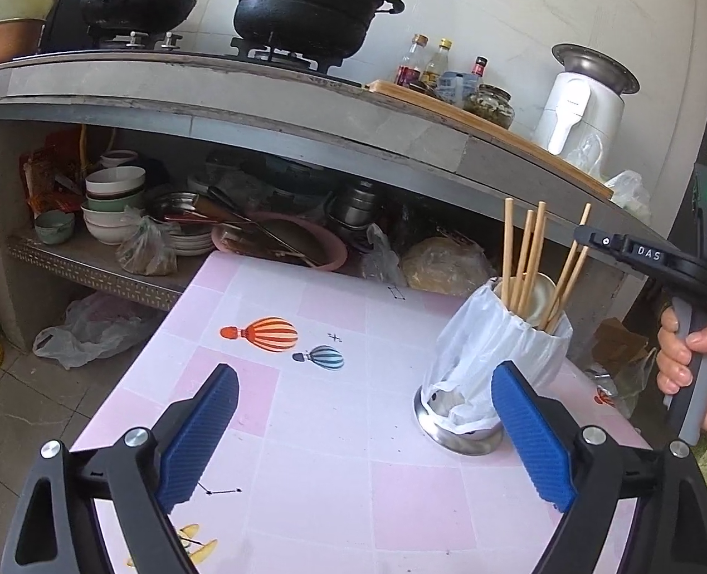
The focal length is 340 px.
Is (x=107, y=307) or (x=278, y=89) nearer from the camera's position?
(x=278, y=89)

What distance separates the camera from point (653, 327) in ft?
8.924

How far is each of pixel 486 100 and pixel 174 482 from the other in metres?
0.849

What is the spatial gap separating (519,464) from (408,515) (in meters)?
0.161

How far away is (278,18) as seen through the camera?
42.9cm

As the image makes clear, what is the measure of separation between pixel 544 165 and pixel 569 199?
74 millimetres

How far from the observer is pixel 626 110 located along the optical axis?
82.4 centimetres

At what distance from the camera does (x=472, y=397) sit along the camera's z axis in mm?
284

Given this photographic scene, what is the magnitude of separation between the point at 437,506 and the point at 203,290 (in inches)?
14.91

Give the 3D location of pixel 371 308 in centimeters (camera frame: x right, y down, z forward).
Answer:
(2.8, 3.3, 51.8)

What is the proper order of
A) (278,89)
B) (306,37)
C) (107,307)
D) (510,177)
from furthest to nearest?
(107,307) > (306,37) > (510,177) > (278,89)

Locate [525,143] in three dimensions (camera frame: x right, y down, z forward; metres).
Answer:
(0.241, -0.201, 0.409)

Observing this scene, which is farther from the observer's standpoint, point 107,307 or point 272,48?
point 107,307

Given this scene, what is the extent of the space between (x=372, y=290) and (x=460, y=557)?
1.370 ft

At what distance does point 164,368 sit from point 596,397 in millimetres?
657

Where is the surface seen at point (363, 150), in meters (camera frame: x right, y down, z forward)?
(0.012, -0.168, 0.400)

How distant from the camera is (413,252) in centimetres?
71.6

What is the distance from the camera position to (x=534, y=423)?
0.084 m

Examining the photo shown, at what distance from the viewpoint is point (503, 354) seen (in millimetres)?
264

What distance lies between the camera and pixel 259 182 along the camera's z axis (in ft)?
2.626

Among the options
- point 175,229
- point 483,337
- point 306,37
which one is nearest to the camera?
point 483,337

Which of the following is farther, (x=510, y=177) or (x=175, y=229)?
(x=175, y=229)

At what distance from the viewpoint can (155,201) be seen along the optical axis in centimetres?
65.9
